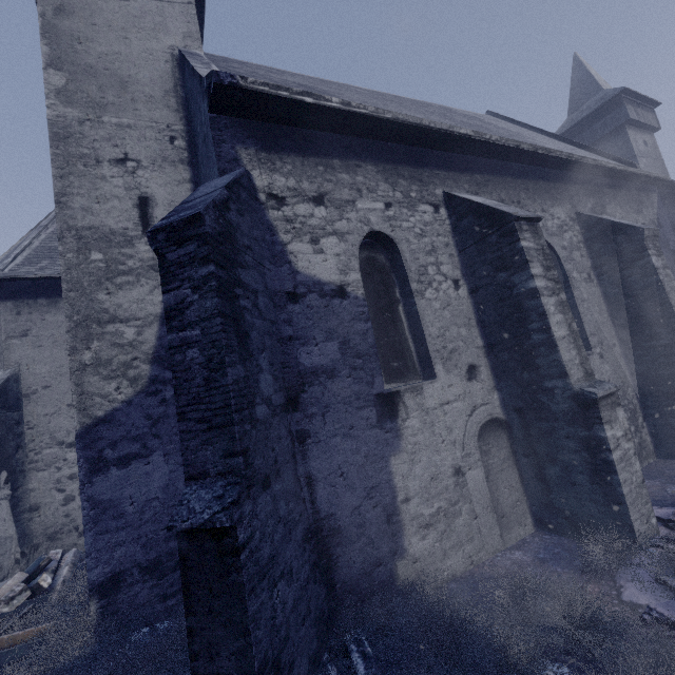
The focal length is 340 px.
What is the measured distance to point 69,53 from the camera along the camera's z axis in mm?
6668

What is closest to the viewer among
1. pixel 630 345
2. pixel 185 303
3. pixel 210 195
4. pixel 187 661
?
pixel 185 303

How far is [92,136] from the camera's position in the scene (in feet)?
21.2

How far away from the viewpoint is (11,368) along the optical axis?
8375 mm

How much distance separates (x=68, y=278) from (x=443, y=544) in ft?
24.2

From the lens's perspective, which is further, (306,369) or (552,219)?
(552,219)

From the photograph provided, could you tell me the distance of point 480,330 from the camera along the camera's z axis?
615 centimetres

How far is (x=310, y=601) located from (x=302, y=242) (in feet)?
14.8

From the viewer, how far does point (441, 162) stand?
6727 millimetres

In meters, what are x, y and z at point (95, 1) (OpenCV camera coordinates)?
(-5.12, -7.11, 7.14)

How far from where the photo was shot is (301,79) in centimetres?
991

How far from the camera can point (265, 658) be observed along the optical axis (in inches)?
108

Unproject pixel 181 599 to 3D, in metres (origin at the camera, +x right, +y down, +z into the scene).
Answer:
(-2.48, 4.18, 5.38)

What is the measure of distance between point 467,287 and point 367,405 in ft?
10.1

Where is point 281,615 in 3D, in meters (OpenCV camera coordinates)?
(-0.52, 2.55, 3.10)

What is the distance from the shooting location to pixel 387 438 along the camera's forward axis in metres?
4.90

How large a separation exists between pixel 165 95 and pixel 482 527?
10.3 m

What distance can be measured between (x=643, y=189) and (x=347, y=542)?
1313cm

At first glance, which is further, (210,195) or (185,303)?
(210,195)

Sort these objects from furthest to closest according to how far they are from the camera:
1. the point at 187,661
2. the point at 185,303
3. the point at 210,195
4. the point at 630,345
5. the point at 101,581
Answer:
the point at 630,345, the point at 101,581, the point at 187,661, the point at 210,195, the point at 185,303

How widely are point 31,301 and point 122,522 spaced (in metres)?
7.04

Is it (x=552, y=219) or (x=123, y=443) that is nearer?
(x=123, y=443)

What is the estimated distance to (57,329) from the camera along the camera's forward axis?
29.4ft
